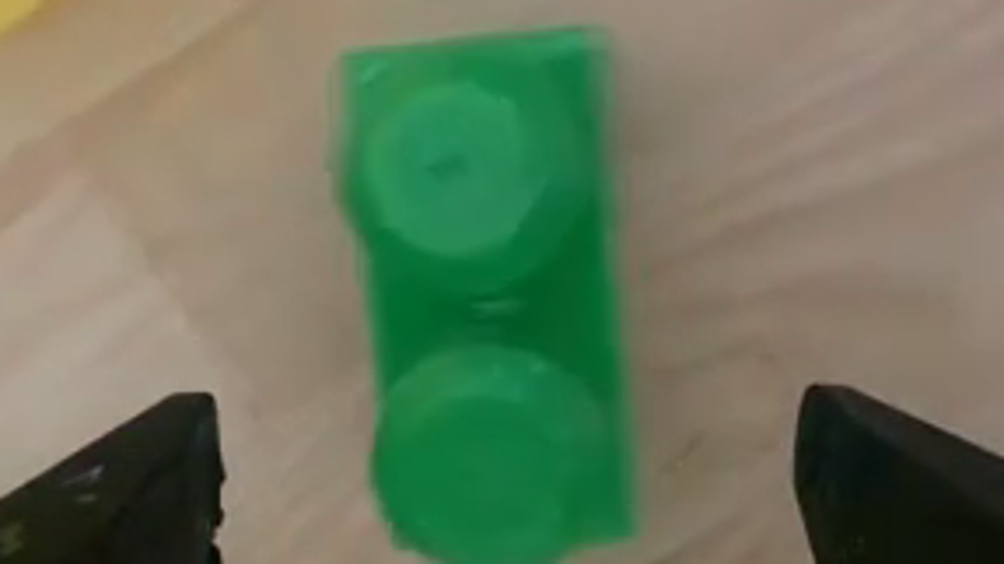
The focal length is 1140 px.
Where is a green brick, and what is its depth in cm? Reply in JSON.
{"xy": [481, 296], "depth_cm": 12.5}
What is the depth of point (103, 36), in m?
0.16
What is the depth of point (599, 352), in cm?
13.5
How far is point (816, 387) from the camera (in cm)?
10.8
